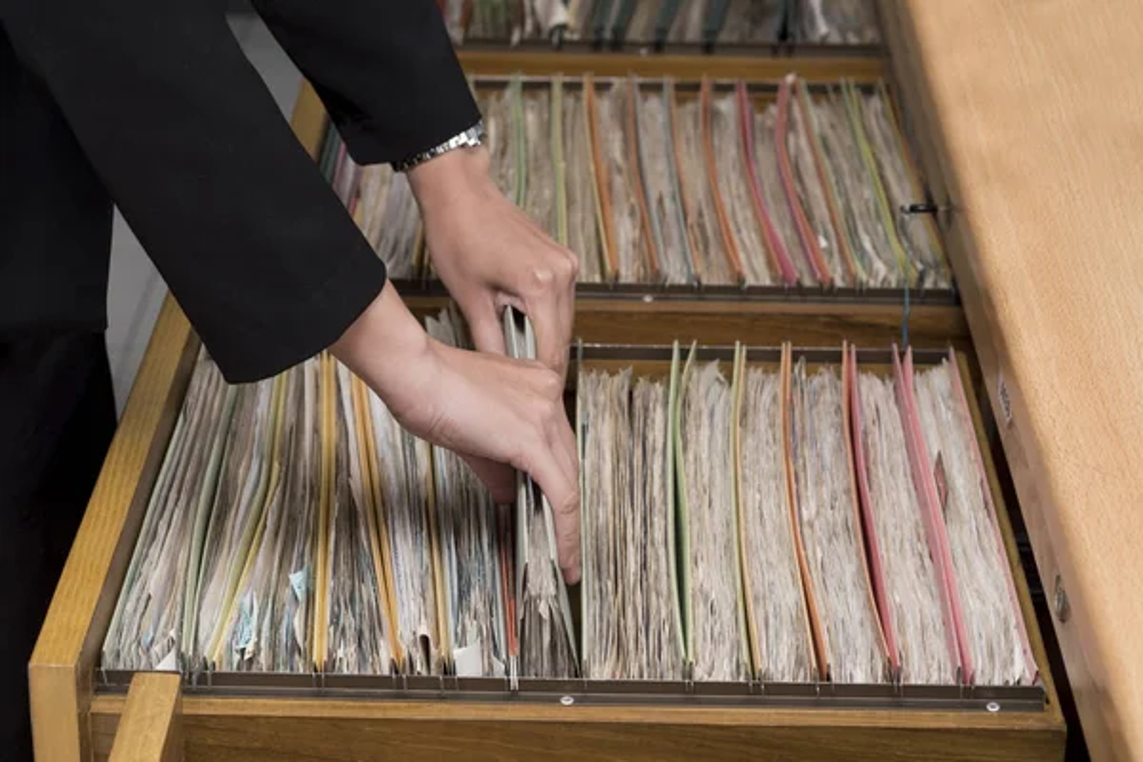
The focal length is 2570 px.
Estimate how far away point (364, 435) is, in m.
1.47
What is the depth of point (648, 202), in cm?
173.1
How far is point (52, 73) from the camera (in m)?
1.20
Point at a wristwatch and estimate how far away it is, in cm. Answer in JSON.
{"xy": [444, 147], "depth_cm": 150.7}
